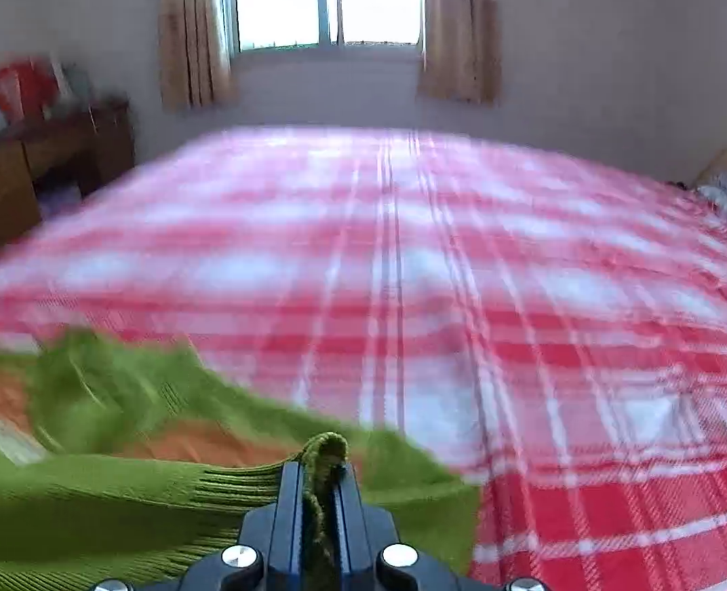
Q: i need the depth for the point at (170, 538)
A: It's roughly 123mm from the lens.
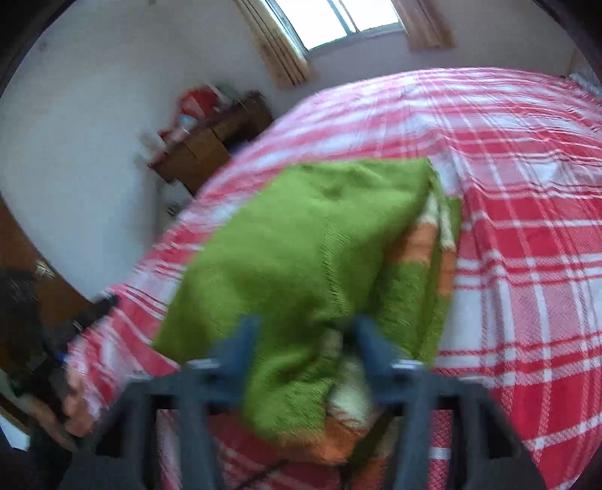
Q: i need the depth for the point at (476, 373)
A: It's roughly 90mm from the lens.
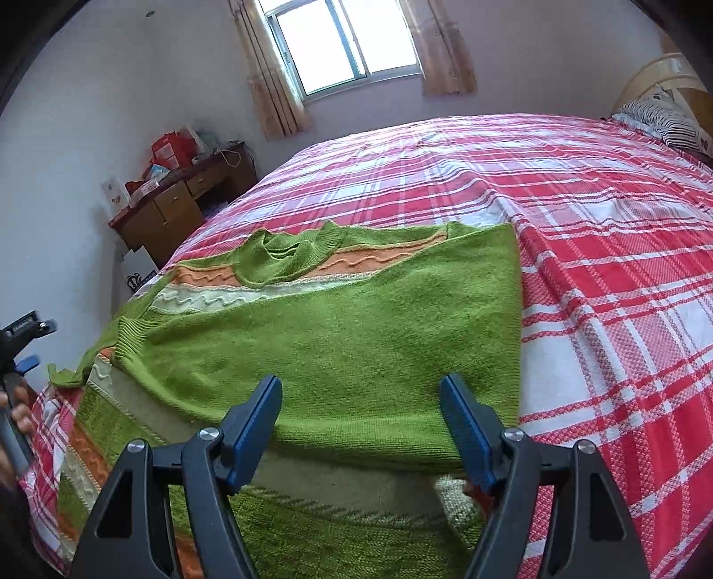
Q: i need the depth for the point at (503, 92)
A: It's roughly 1290mm from the lens.
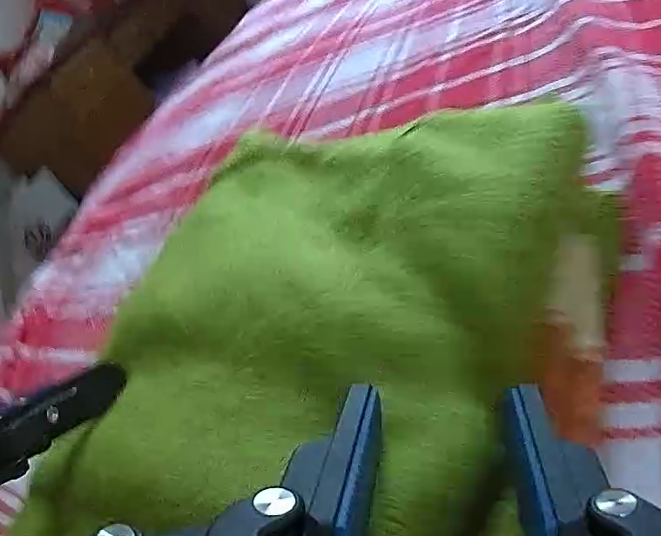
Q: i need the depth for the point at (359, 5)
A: It's roughly 530mm from the lens.
